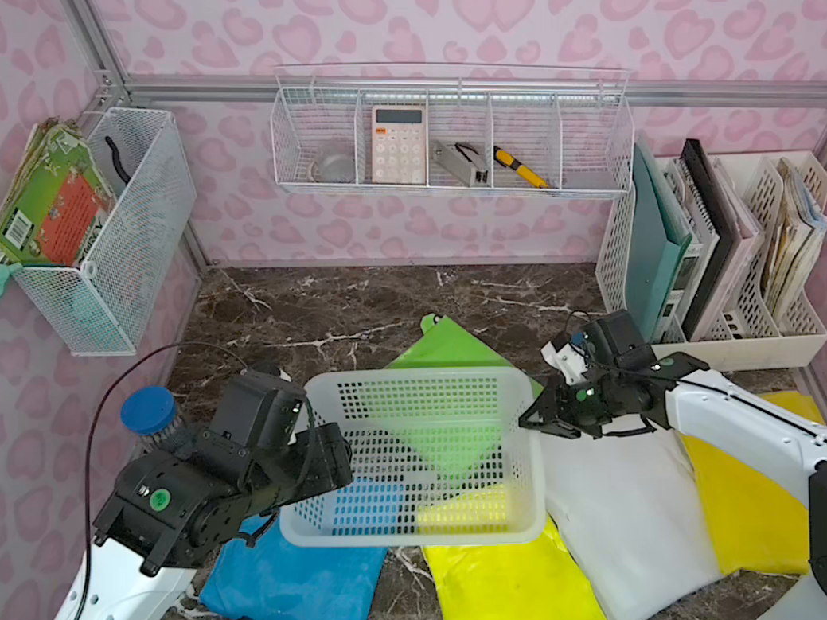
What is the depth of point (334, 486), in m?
0.595
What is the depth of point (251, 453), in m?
0.481
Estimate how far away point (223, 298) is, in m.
1.183
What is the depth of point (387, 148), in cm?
97.1
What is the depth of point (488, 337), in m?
1.112
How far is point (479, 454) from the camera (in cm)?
93.5
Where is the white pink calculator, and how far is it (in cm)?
(399, 138), 96.6 cm
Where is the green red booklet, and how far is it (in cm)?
(60, 193), 74.5 cm
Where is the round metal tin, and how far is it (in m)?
(329, 167), 0.953 m
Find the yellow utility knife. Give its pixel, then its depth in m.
(501, 155), 1.007 m
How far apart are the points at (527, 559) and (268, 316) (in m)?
0.654
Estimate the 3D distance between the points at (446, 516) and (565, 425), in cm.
23.8
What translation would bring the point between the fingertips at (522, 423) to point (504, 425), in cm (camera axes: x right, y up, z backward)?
-1.9, -2.0, -8.7
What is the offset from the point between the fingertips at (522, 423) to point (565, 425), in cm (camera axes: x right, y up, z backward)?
4.6, 1.3, 8.8
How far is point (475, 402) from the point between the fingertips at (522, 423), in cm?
10.5
